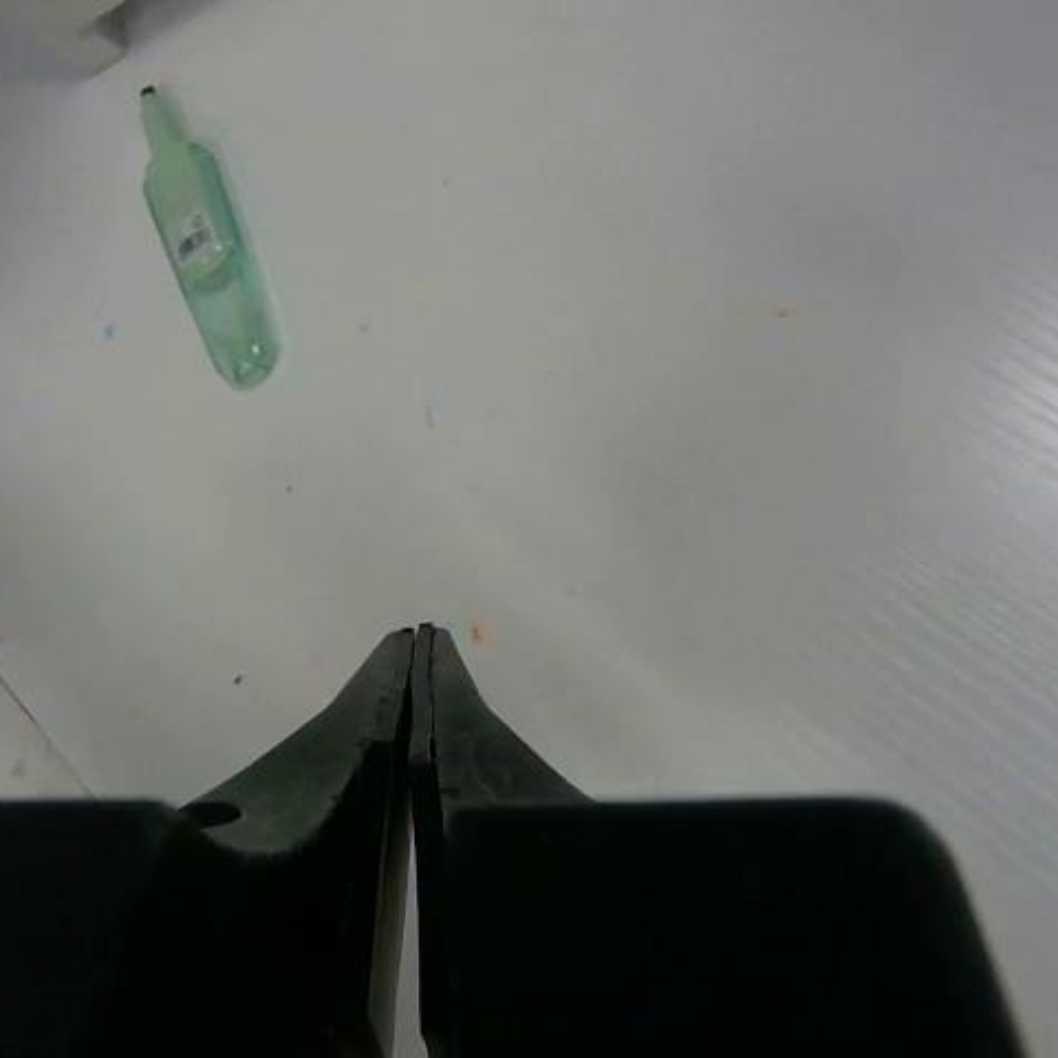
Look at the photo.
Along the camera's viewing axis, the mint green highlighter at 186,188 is 282 millimeters out.
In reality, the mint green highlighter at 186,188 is 26 millimeters wide.
